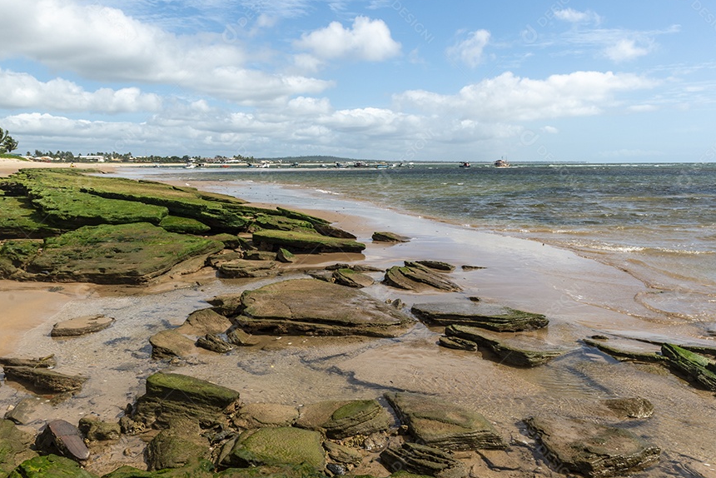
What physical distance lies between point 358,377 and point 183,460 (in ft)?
10.1

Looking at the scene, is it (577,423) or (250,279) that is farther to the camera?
(250,279)

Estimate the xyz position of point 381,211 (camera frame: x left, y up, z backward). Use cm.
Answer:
(-159, 189, -3320)

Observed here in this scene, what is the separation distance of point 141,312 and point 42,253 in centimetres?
507

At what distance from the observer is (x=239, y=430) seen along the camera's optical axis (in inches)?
219

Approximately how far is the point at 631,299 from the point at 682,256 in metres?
7.47

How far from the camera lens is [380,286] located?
12.6 m

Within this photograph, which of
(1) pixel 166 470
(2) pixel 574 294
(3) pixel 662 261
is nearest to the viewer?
(1) pixel 166 470

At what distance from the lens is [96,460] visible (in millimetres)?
4826

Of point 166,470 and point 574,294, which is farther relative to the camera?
point 574,294

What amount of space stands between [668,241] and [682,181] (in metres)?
72.0

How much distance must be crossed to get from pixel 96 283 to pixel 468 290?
31.6 ft

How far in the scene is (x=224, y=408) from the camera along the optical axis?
589cm

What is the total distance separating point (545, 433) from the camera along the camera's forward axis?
5.77 metres

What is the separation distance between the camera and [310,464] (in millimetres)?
4765

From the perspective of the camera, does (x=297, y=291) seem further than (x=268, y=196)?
No

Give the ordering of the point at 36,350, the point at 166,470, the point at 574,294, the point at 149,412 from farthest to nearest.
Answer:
the point at 574,294
the point at 36,350
the point at 149,412
the point at 166,470

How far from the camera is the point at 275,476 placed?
433cm

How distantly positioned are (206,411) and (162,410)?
0.54 metres

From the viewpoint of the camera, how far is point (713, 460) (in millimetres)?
5522

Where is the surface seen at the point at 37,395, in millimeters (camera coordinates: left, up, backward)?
(4345, -2118, -6124)

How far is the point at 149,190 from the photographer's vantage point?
23.5m

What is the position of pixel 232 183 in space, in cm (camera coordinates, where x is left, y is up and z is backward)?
(1636, 717, -6015)
